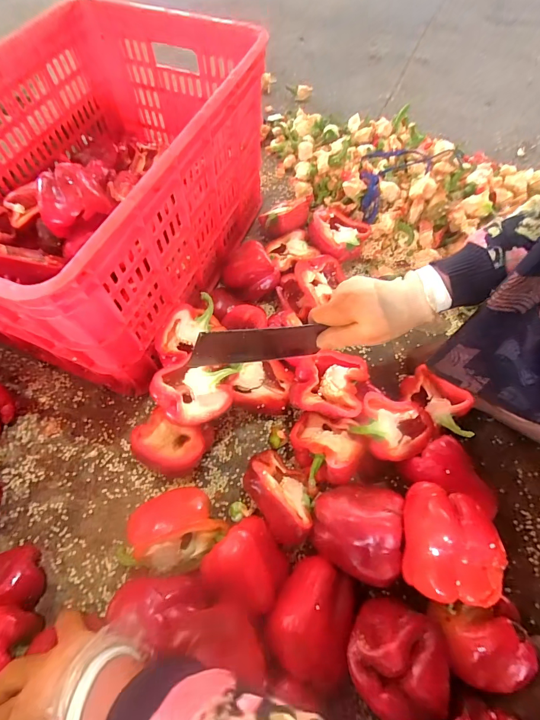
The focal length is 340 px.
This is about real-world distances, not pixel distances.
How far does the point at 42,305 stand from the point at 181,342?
0.685 ft

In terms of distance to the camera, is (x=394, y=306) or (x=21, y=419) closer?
(x=394, y=306)

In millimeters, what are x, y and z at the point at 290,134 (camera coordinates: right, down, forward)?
(47, -542, 774)

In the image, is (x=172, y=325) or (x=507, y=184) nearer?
(x=172, y=325)

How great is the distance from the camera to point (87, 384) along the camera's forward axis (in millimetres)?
545

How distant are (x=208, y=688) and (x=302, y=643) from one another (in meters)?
0.174

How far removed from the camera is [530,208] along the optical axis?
1.137 ft

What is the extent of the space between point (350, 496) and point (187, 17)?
71.7cm

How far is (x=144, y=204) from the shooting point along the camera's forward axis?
0.338 metres

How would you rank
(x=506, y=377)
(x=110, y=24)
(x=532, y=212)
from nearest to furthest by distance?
(x=532, y=212), (x=506, y=377), (x=110, y=24)

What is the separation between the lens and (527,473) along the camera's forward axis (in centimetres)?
52.3

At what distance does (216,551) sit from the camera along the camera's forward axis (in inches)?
15.84

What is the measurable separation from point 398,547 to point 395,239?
1.717 feet

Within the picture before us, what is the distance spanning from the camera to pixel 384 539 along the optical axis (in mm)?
400

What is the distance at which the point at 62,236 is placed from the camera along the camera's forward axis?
47.2cm

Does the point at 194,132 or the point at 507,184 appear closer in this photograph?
the point at 194,132

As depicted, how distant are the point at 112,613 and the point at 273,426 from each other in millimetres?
291

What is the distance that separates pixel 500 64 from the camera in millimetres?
1059

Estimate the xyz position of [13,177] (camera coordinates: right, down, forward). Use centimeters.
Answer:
(-41.5, -29.7, 51.1)

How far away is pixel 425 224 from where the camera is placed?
62.8cm

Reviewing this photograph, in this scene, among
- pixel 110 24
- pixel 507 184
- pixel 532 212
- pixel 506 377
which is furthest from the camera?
pixel 507 184

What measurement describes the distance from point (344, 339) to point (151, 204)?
0.843 feet

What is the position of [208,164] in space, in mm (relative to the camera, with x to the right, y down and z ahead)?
(-85, -273, 448)
